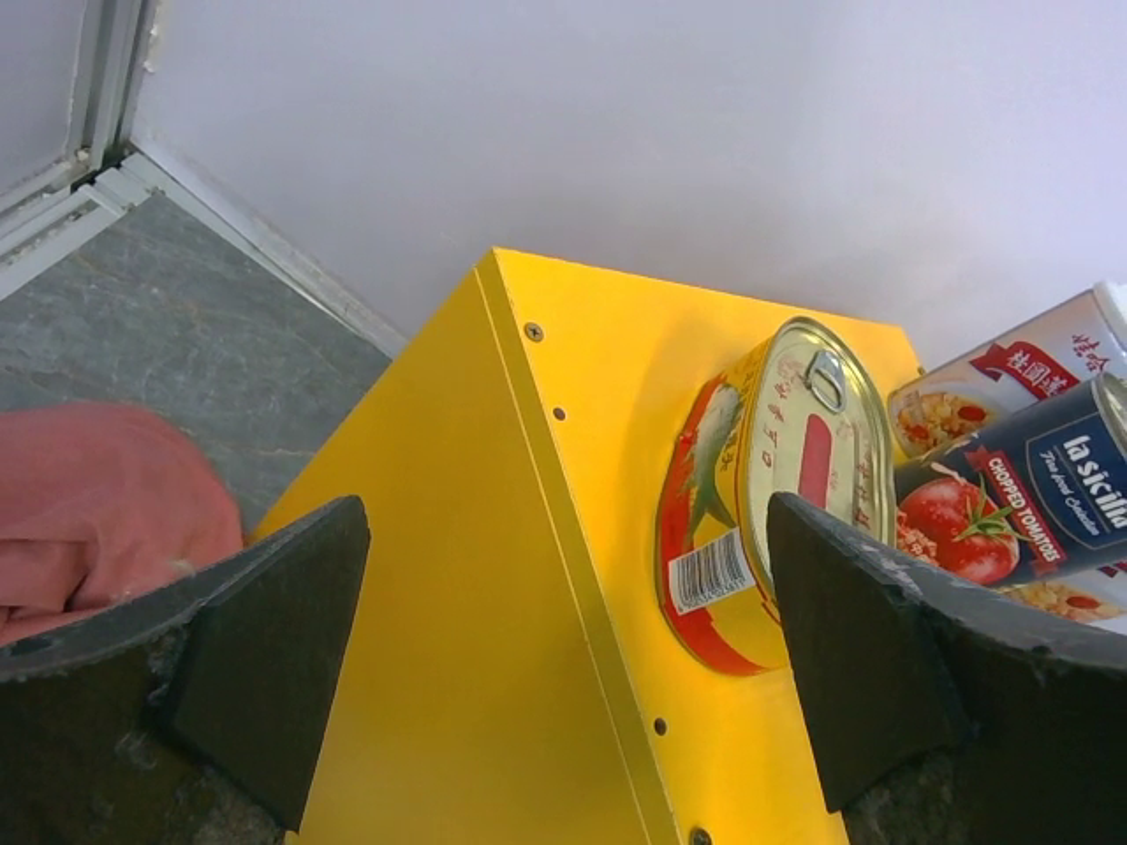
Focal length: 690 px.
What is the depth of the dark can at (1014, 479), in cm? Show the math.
Real size: about 7.0 cm
Edge pixels: (1000, 419), (1039, 580)
Apparent size = sqrt((1039 - 1000)^2 + (580 - 419)^2) = 166 px
Depth = focal length * real size / apparent size = 690 * 7.0 / 166 = 29.1 cm
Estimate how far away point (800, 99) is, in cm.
41.7
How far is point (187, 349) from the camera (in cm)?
52.2
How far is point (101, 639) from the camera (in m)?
0.077
